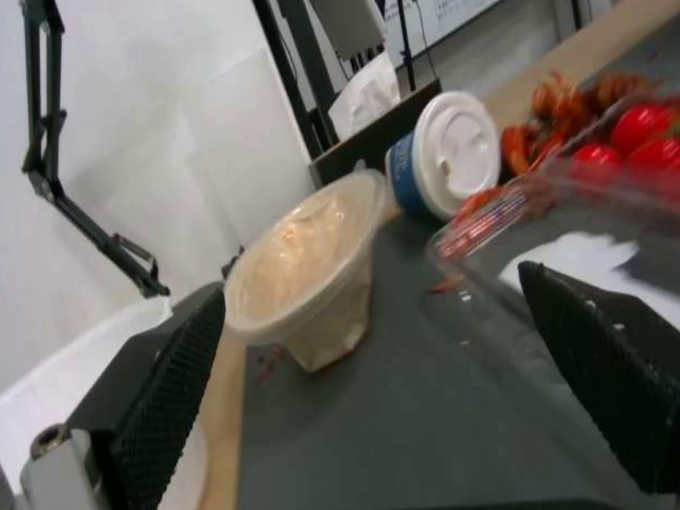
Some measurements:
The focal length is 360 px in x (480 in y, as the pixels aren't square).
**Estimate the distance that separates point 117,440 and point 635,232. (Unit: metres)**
0.267 m

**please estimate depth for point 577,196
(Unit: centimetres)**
26.1 cm

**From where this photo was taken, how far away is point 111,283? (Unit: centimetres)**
66.1 cm

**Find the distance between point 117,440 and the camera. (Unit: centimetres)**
6.7 cm

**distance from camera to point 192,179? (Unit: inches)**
25.5 in

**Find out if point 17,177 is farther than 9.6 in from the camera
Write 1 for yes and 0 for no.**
1

